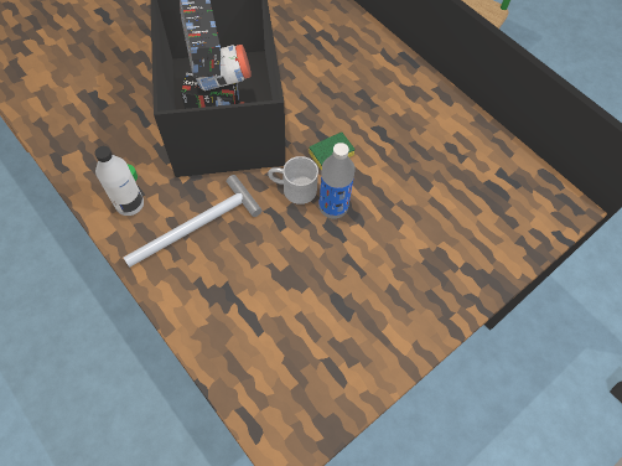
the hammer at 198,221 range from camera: 1.2 m
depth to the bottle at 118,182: 1.1 m
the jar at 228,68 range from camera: 1.2 m
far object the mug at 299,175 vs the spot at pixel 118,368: the spot at pixel 118,368
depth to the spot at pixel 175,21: 1.3 m
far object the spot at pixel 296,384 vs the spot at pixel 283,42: the spot at pixel 283,42
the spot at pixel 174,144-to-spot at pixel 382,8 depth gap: 0.3 m
